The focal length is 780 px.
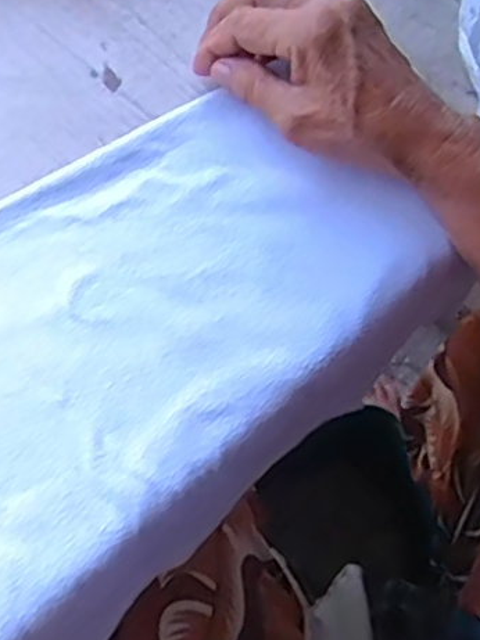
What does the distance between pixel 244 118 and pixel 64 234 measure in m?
0.108

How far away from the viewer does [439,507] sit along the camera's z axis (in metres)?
0.514

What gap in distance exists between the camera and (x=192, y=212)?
0.368 metres

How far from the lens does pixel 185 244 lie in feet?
1.188

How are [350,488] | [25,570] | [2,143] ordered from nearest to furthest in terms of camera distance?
1. [25,570]
2. [2,143]
3. [350,488]

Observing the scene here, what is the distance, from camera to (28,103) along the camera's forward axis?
393mm

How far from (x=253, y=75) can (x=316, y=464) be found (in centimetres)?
52.8

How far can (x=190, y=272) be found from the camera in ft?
1.173

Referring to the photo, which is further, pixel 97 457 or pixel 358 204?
pixel 358 204

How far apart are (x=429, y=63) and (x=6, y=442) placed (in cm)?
29.2

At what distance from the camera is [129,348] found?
0.343m

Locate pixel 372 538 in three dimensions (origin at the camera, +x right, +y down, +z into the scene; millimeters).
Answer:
(134, 218, 812)

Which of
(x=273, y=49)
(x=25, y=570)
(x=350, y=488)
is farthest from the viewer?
(x=350, y=488)

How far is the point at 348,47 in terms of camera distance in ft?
1.080

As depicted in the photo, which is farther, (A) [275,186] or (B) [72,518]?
(A) [275,186]

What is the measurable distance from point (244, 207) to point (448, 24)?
0.550 feet

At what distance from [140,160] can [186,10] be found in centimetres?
10.7

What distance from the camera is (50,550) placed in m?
0.314

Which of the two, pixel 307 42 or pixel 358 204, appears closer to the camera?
pixel 307 42

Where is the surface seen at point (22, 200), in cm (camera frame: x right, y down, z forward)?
(-10.2, -5.7, 36.2)

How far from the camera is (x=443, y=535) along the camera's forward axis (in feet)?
1.680

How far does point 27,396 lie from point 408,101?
0.207 meters

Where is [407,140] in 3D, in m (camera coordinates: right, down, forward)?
(0.073, -0.079, 0.333)
